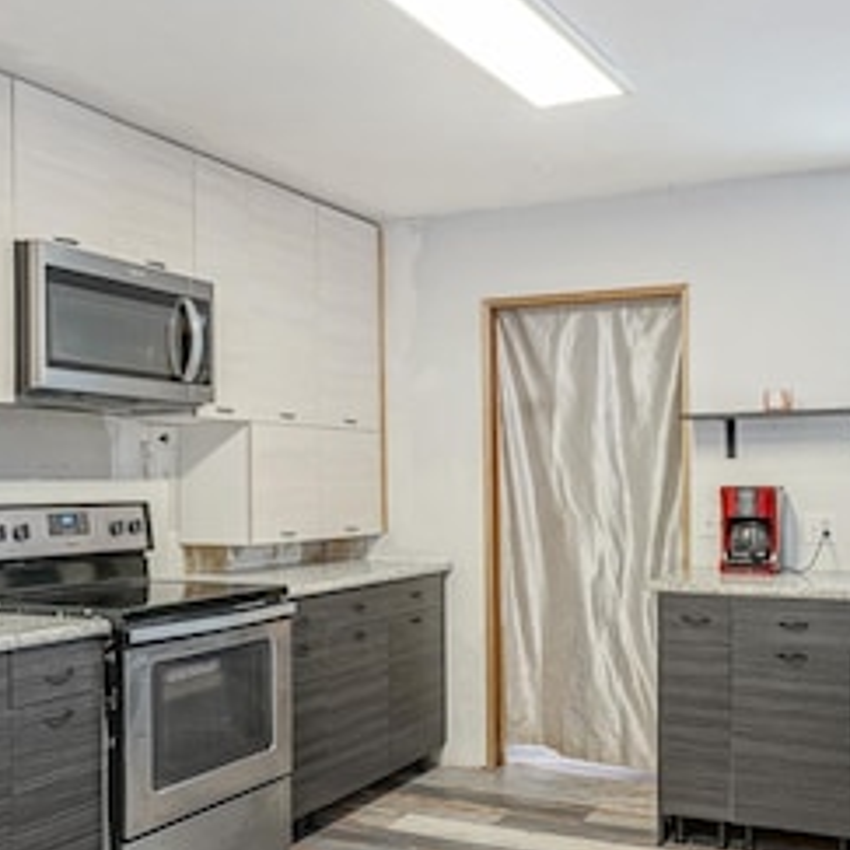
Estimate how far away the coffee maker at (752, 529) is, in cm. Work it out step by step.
Endpoints: (752, 485), (752, 574)
Physical span: about 32.7 cm
Span in the image = 574 - 485 = 89 px
Focal length: about 1180 px
Distance from the camera = focal length * physical span / span in the image = 1180 * 32.7 / 89 = 433.6 cm
